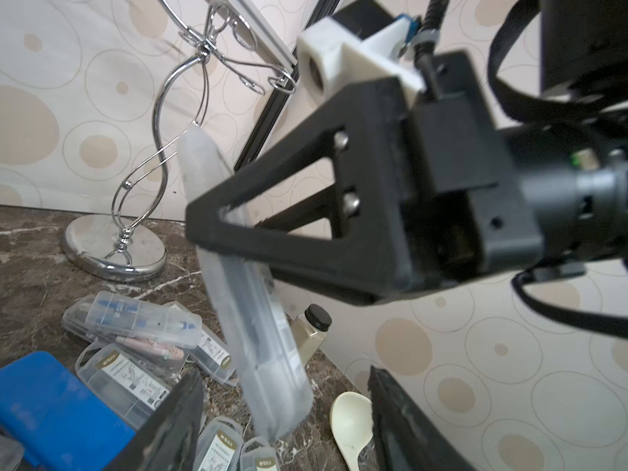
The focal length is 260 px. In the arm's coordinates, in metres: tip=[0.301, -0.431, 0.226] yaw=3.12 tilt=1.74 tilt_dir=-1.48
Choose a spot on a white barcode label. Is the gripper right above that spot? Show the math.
White barcode label: at (115, 365)
Spot straight below the gripper: (284, 384)
Gap right in the image ≈ -0.080 m
Gap up in the image ≈ 0.145 m
Image right, in the arm's axes = (cos(yaw), sin(yaw)) = (cos(3.12), sin(3.12)) = (-1.000, 0.022)
Image up, in the arm's axes = (-sin(yaw), cos(yaw)) = (-0.022, -1.000)
Move = gap right · image right + gap up · image up = -0.080 · (-1.000, 0.022) + 0.145 · (-0.022, -1.000) = (0.077, -0.147) m
New position = tip + move = (0.301, -0.431) + (0.077, -0.147) = (0.378, -0.578) m
Length of the move = √(0.077² + (-0.147)²) = 0.166 m
Lined up (within 0.02 m)? 0.166 ≥ 0.02, so no
